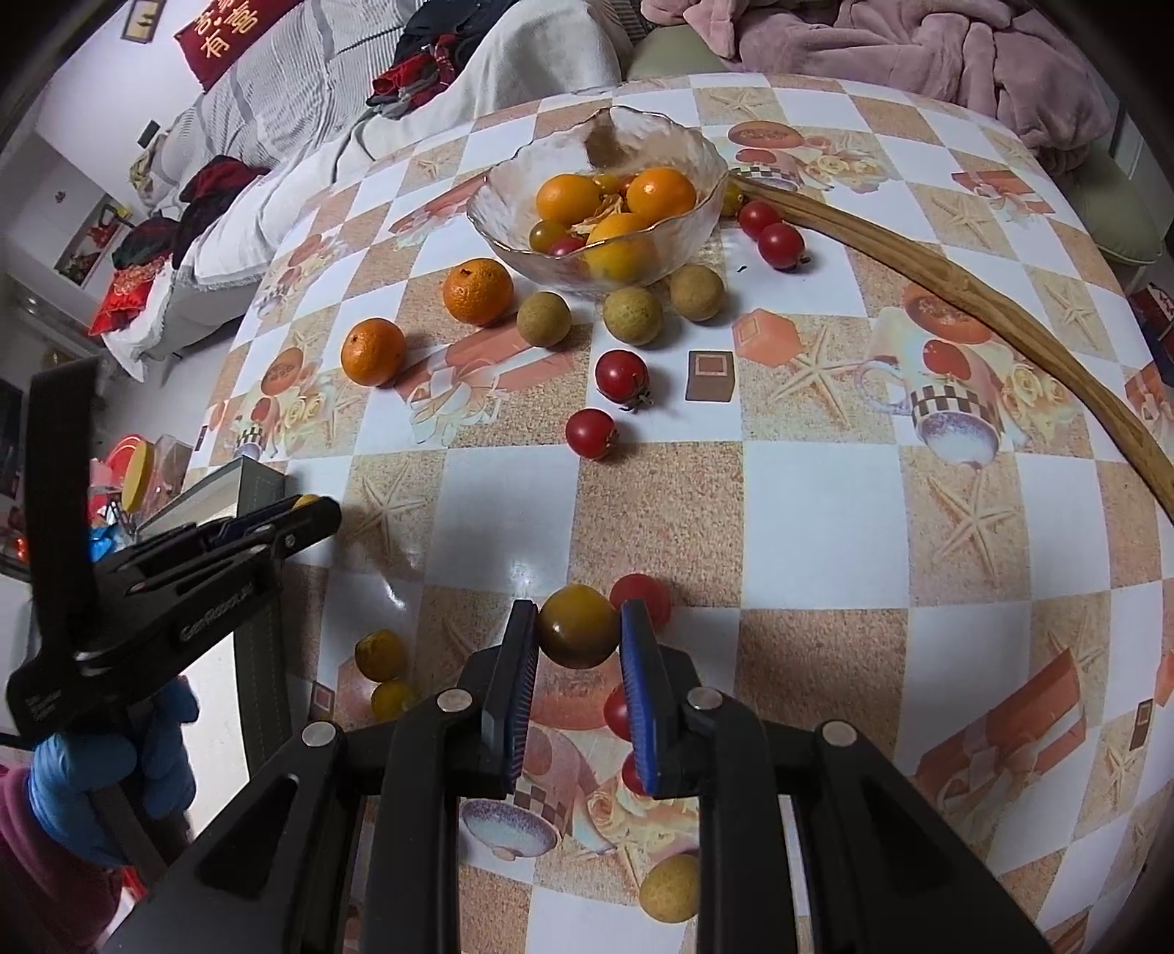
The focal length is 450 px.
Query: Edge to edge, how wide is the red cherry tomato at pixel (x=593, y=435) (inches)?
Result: About 0.8 in.
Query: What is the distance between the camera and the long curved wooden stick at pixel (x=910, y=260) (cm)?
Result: About 15.4 cm.
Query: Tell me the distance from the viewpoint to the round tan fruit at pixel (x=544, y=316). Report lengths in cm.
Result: About 18.9 cm.
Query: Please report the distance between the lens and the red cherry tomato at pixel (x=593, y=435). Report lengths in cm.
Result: About 17.1 cm.
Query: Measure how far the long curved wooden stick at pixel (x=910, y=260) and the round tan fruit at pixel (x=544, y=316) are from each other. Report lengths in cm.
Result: About 18.7 cm.
